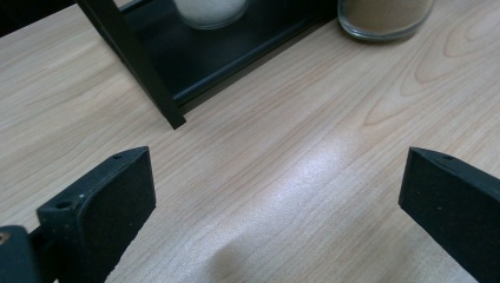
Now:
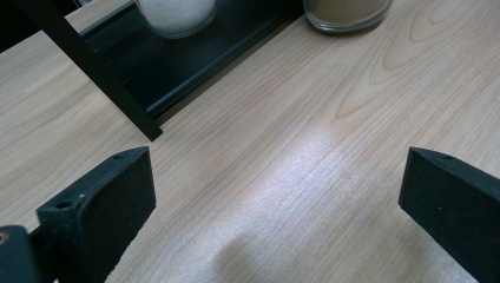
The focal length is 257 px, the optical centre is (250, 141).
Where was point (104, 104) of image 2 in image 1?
[127, 87]
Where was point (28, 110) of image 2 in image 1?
[50, 86]
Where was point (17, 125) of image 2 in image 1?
[37, 100]
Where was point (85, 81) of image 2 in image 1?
[109, 63]
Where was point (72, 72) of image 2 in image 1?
[96, 52]
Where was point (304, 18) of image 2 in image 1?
[336, 22]
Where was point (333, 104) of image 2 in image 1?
[362, 111]
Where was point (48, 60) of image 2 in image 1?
[72, 39]
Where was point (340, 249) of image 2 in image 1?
[363, 255]
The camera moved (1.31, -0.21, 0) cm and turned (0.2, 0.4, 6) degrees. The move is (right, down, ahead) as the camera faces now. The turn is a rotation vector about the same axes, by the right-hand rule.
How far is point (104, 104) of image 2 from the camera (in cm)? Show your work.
Same point in image 1: (127, 87)
Lens distortion: small
Corrected for the turn = (127, 87) rotated by (-0.2, -0.4, -6) degrees = (120, 101)
Parallax in x = 120 - 104 = 16 px
Pixels from centre = 120 - 250 = -130 px
Depth = (focal length * move right - pixels from centre * move ahead) / parallax = (257 * 1.31 - (-130) * 0) / 16 = (336.67 - 0) / 16 = 336.67 / 16 = 21.0 cm
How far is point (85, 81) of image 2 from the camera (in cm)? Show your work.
Same point in image 1: (109, 63)
Lens distortion: small
Corrected for the turn = (109, 63) rotated by (-0.2, -0.4, -6) degrees = (99, 79)
Parallax in x = 99 - 85 = 14 px
Pixels from centre = 99 - 250 = -151 px
Depth = (focal length * move right - pixels from centre * move ahead) / parallax = (257 * 1.31 - (-151) * 0) / 14 = (336.67 - 0) / 14 = 336.67 / 14 = 24.0 cm
